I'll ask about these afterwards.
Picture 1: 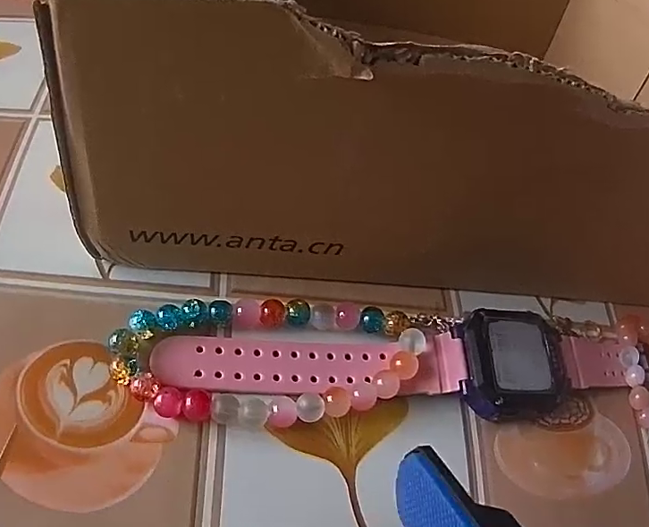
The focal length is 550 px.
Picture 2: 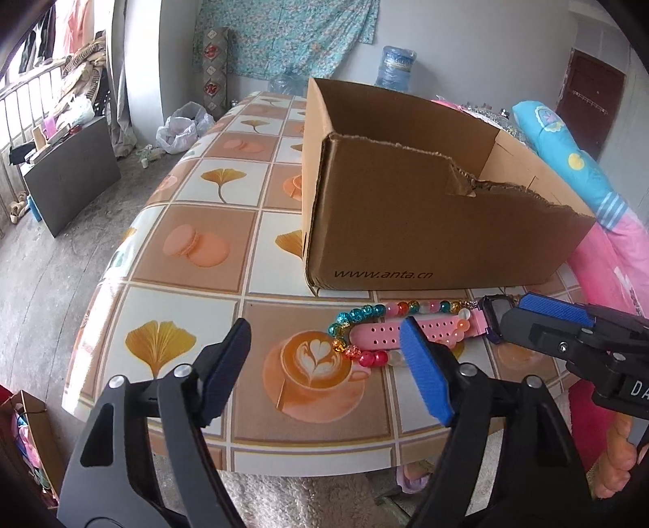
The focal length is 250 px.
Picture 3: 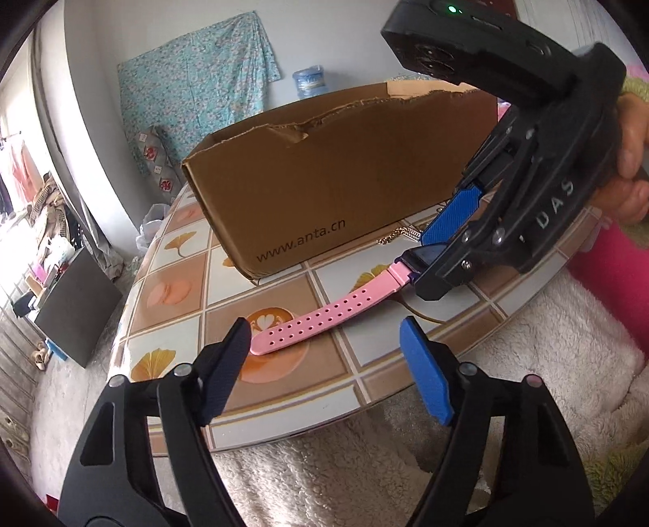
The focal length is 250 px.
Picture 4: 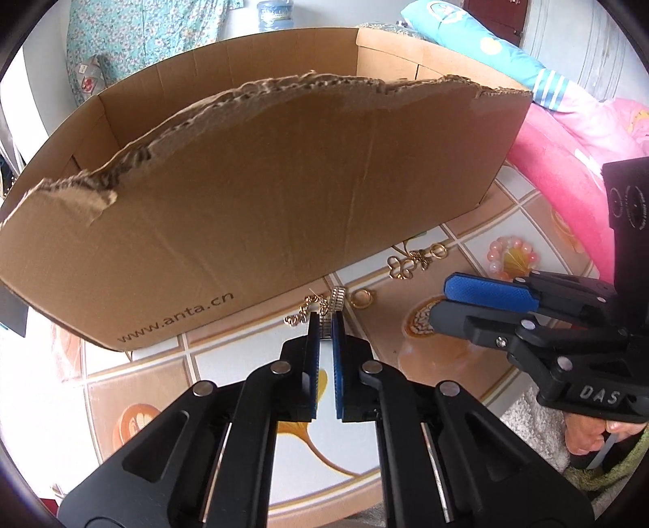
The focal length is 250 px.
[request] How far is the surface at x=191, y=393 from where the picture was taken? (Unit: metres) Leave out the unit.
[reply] 0.062
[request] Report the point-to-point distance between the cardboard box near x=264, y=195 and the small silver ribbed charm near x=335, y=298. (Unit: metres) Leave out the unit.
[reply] 0.079
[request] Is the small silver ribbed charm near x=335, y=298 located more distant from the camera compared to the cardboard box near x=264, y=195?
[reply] Yes.
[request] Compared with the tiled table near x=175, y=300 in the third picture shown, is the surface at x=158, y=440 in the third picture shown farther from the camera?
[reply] No.
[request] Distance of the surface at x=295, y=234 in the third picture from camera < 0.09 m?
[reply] No.
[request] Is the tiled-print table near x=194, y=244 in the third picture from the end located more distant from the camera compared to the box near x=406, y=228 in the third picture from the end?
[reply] Yes.
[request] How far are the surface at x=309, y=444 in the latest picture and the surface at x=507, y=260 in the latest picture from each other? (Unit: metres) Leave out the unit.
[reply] 0.181
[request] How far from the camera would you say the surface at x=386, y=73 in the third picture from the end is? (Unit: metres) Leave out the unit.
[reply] 1.444
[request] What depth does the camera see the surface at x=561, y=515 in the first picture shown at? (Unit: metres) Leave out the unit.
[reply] 0.183
